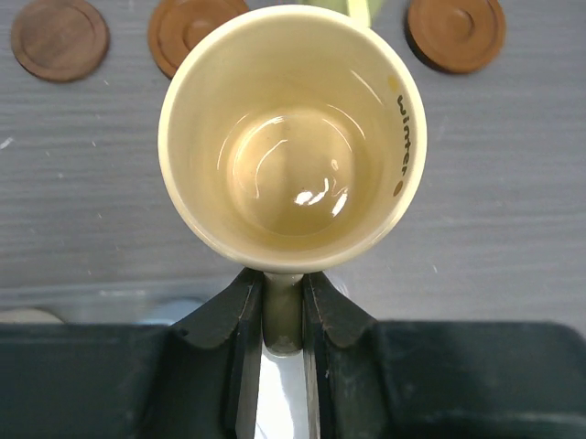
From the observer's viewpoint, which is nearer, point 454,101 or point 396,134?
point 396,134

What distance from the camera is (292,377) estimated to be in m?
0.333

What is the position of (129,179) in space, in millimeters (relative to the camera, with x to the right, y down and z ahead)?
(-152, -42, 342)

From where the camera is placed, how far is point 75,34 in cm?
34.8

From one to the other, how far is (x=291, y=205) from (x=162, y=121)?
5.7cm

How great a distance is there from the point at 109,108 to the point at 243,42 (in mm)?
296

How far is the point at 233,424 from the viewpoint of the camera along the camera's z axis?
2.77 inches

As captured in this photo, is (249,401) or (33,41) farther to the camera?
(33,41)

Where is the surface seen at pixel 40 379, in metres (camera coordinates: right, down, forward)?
(-0.022, 0.014, 0.032)

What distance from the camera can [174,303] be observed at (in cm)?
33.2

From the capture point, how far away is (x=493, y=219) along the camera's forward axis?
0.369 meters

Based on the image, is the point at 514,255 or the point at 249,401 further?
the point at 514,255

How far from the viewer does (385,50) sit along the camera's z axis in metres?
0.102

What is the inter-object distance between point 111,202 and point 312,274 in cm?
28.4

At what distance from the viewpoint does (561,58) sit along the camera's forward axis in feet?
1.309

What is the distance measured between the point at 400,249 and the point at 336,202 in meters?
0.239

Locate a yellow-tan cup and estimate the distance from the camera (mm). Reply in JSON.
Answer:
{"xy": [291, 138], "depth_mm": 140}

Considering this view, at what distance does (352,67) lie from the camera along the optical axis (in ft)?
0.372
